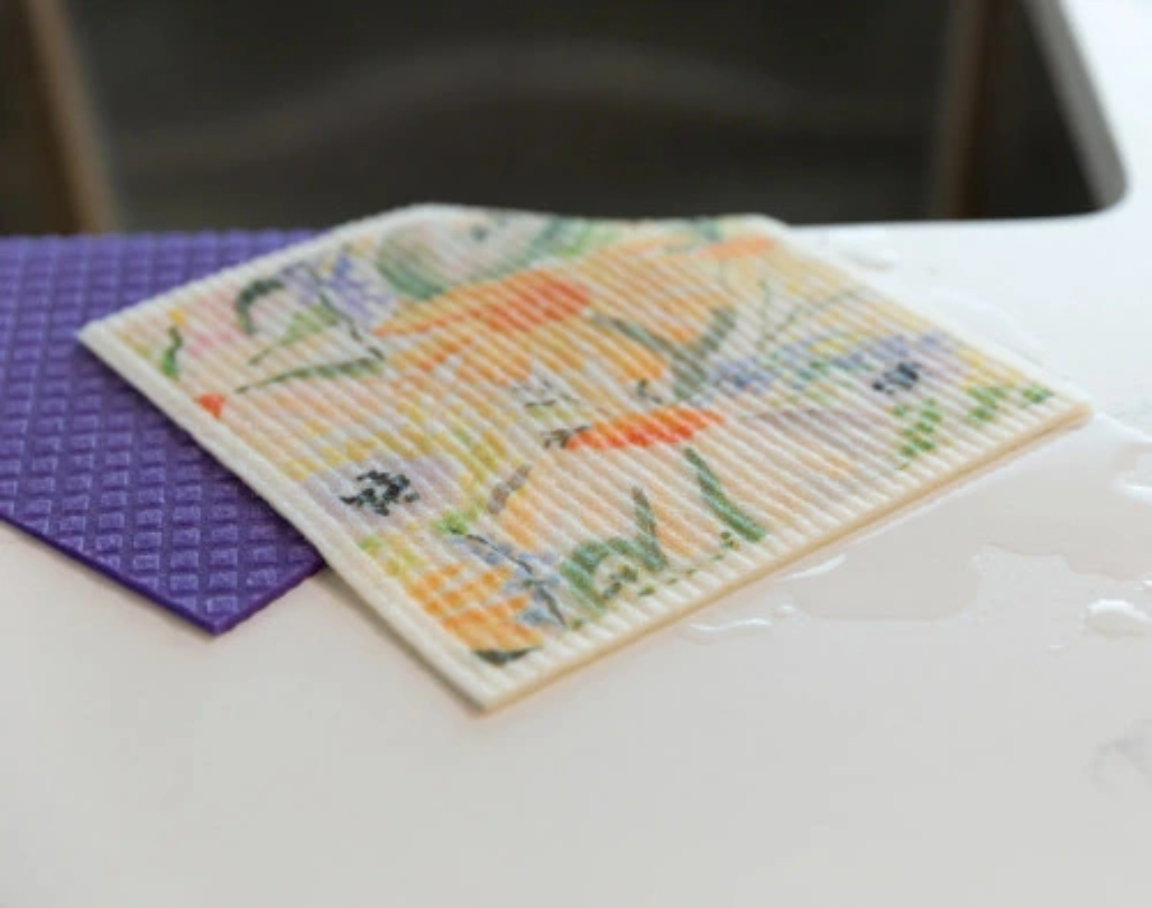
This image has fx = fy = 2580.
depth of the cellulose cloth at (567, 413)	25.5 inches.
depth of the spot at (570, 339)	26.6 inches.
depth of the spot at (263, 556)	24.0 inches.
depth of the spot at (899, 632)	23.1 inches.
